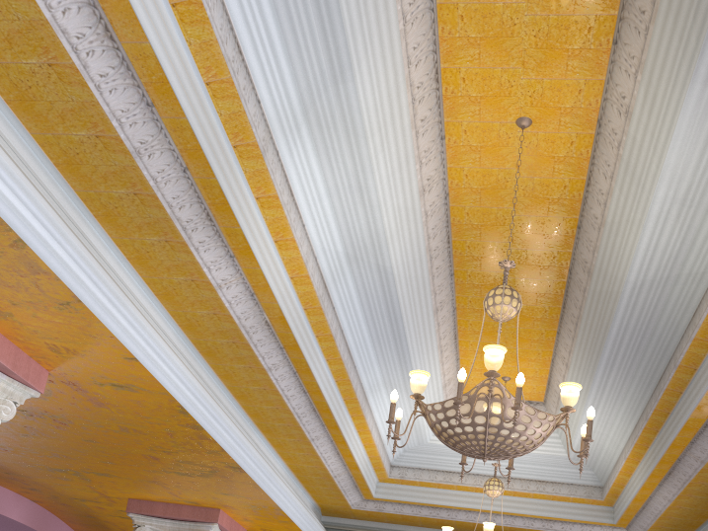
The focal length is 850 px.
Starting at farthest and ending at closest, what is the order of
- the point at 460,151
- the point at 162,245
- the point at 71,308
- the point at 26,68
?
the point at 460,151
the point at 162,245
the point at 71,308
the point at 26,68

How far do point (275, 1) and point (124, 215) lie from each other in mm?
1327

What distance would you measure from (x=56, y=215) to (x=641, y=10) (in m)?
2.84

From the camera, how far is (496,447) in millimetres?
4267

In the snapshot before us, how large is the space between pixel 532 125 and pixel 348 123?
1.23 meters

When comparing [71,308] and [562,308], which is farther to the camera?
[562,308]

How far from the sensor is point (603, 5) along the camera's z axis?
4.55 meters

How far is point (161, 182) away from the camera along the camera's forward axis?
4347mm

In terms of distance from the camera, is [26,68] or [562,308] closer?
[26,68]

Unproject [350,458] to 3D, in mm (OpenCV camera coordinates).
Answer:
(-37, 1935, 8453)

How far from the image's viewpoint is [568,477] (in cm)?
939

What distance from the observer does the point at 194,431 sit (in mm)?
6071

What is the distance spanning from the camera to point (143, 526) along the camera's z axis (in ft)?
28.4

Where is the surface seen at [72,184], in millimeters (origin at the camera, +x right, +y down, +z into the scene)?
(-1408, -390, 4433)

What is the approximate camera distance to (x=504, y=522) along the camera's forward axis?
969 centimetres

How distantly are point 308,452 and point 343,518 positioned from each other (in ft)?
9.69

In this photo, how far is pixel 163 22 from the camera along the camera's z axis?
372cm

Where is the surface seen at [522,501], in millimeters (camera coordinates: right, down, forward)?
(1972, 2695, 9525)

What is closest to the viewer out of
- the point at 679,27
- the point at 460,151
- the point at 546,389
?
the point at 679,27

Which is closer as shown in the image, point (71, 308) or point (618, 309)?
point (71, 308)

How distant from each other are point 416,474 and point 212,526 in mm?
2556

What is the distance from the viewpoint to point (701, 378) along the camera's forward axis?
582cm

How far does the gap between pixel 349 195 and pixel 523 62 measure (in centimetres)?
121
